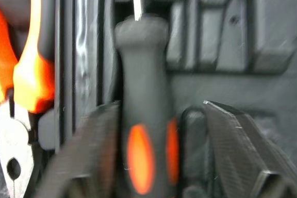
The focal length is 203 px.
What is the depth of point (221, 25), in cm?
9.5
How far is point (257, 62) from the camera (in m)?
0.093
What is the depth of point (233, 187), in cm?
6.5
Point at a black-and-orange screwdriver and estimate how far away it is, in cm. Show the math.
Pixel: (144, 142)
Edges: (124, 92), (169, 89)
Span in pixels = sqrt((169 - 124)^2 + (92 - 89)^2) = 45 px
Real span: about 1.9 cm
Depth = focal length * real span / span in pixels = 203 * 1.9 / 45 = 8.6 cm
